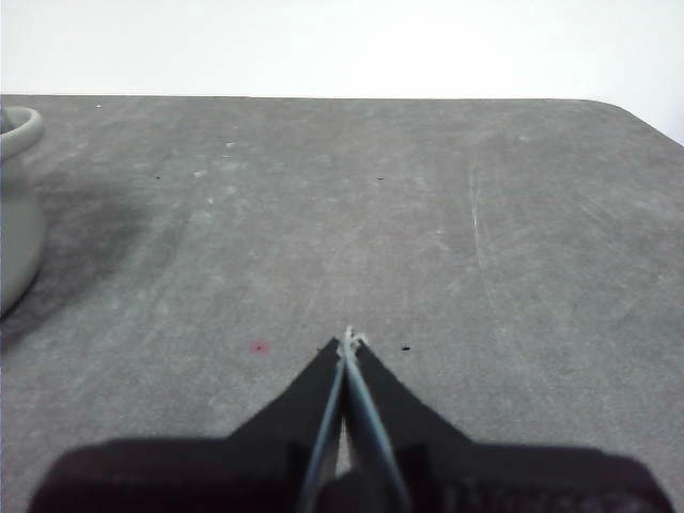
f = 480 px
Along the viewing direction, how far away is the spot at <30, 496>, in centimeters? ~21.3 cm.
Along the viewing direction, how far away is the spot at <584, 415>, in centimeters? ~25.5 cm.
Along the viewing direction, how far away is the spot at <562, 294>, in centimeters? ~33.8 cm.
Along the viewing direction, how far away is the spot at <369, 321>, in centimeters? ~31.2 cm.
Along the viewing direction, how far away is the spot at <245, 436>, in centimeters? ~7.8 cm.
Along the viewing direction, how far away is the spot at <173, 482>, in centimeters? ~5.2 cm.
